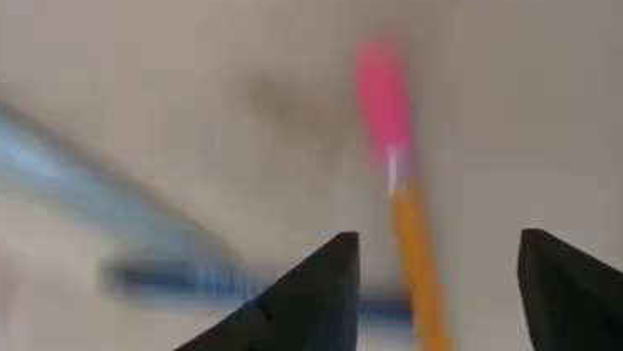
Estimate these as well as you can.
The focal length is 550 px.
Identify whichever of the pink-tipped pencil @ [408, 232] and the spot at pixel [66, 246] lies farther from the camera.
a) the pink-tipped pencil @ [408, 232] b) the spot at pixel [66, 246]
b) the spot at pixel [66, 246]
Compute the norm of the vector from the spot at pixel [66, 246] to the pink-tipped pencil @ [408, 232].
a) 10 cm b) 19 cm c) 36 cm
a) 10 cm
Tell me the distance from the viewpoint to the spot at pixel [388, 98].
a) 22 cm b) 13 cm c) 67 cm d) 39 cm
b) 13 cm
